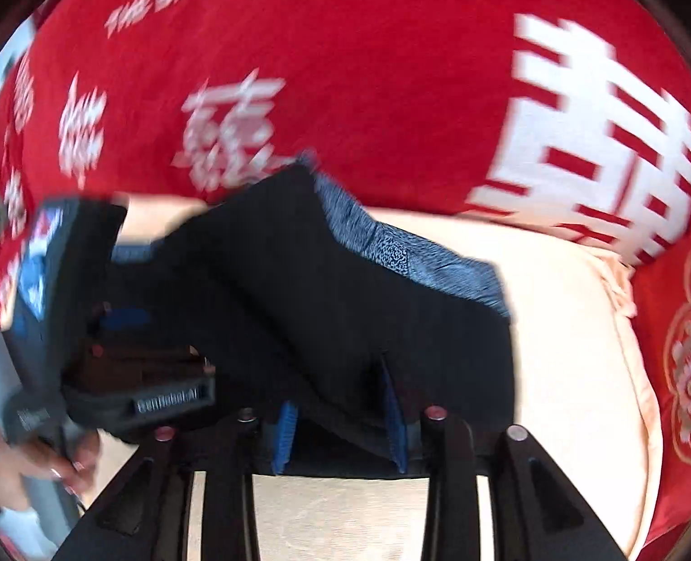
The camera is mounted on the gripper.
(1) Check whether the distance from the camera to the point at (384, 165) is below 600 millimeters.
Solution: yes
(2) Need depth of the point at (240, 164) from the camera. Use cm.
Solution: ~27.4 centimeters
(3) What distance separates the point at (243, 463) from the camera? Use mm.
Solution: ~58 millimeters
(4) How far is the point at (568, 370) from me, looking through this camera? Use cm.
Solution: ~19.4 centimeters
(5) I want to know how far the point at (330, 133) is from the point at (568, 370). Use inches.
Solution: ~12.6 inches
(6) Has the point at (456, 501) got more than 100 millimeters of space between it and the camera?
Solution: no
